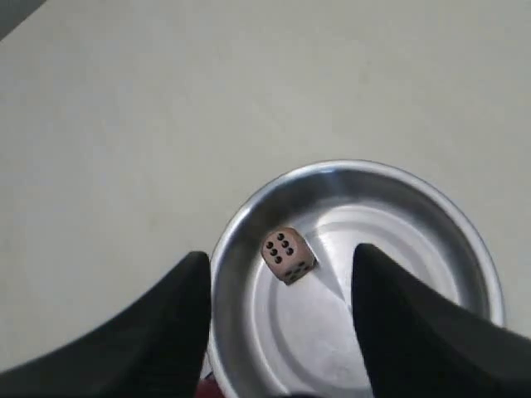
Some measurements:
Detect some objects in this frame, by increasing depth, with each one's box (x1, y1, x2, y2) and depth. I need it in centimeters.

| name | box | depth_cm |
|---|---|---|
| wooden die | [261, 227, 316, 284] | 28.0 |
| silver metal bowl | [208, 161, 504, 398] | 29.4 |

